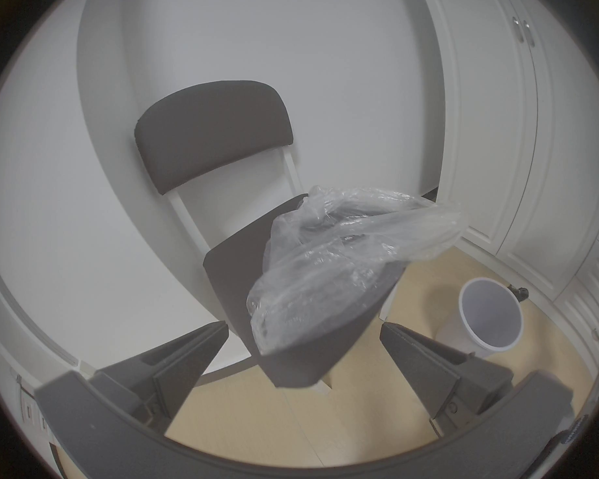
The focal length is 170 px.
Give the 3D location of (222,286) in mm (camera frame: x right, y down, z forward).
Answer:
(-142, 86, 285)

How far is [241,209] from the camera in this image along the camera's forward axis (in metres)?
0.533

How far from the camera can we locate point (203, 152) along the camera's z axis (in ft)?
1.028

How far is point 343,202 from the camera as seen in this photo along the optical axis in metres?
0.309

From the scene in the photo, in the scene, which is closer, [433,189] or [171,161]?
[171,161]

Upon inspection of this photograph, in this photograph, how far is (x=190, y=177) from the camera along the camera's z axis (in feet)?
1.044

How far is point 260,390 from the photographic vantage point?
1.462ft

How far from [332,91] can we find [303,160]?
0.906 ft

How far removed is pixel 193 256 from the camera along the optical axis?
0.388m

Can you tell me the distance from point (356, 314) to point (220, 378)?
0.637m

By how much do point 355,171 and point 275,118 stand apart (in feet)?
1.356

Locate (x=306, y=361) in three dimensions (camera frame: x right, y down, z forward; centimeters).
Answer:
(0.7, 13.1, 15.5)

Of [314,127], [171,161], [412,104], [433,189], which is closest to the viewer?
[171,161]

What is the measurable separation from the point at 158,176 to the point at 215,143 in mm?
142

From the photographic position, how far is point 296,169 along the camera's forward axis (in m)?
0.558

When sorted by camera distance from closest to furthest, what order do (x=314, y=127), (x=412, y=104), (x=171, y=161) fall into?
(x=171, y=161) → (x=314, y=127) → (x=412, y=104)

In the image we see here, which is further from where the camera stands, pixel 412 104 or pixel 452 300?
pixel 412 104

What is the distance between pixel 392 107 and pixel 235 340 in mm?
1090

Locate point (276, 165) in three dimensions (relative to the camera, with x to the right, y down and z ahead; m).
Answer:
(-0.074, -0.238, 0.514)

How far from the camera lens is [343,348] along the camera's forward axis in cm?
16.4

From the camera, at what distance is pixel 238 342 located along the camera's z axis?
0.432 metres

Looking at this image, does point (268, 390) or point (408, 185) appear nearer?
point (268, 390)

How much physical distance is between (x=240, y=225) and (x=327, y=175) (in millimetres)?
375
